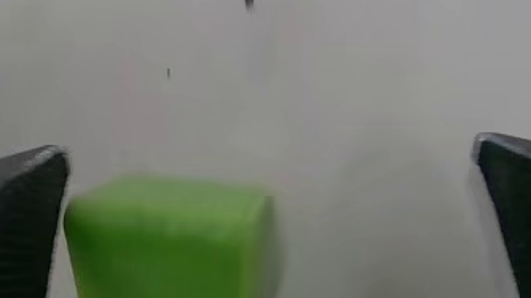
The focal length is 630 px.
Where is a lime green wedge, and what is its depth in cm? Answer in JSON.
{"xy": [173, 270], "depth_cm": 9.3}
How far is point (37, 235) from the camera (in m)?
0.084
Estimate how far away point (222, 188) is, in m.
0.106
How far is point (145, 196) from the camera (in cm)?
9.4
